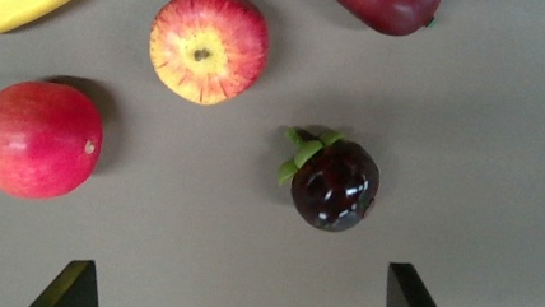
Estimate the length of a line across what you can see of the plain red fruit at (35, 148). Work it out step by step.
Actual size ≈ 7.6 cm
Edge pixels: (35, 80), (35, 199)
Size in pixels = 199 − 80 = 119 px
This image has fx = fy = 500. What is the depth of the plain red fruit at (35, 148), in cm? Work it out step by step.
Distance from the camera = focal length × actual size ÷ size in pixels = 500 × 7.6 ÷ 119 = 31.9 cm
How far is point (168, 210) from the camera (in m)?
0.38
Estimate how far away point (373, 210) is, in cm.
37.4
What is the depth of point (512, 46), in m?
0.33
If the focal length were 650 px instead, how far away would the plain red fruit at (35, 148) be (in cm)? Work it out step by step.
Distance from the camera = focal length × actual size ÷ size in pixels = 650 × 7.6 ÷ 119 = 41.5 cm
